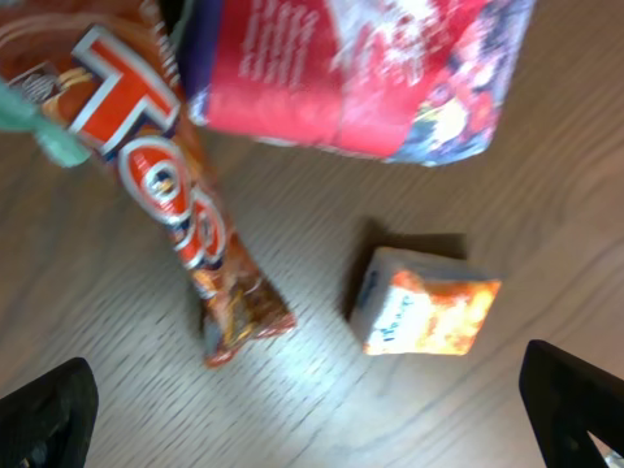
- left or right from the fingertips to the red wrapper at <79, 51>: Left.
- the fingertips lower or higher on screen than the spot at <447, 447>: Higher.
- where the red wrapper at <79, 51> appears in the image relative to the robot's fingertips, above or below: Above.
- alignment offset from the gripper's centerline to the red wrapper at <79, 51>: Left by 2.3 in and up by 2.7 in.
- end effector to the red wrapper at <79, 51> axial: 1.9 in.
